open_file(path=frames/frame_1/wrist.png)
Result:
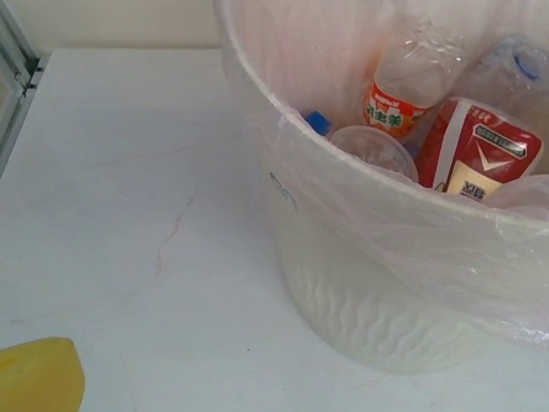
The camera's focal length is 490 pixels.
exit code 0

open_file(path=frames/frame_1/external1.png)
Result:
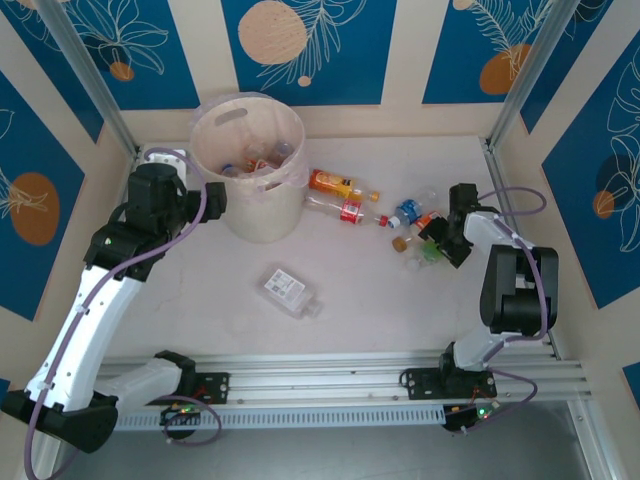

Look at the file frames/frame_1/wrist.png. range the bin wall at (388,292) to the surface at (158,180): 34.3cm
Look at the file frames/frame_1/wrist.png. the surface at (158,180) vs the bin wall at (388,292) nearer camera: the bin wall at (388,292)
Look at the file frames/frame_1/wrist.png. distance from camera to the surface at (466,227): 14.9cm
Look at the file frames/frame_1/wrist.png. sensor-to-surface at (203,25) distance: 60.0cm
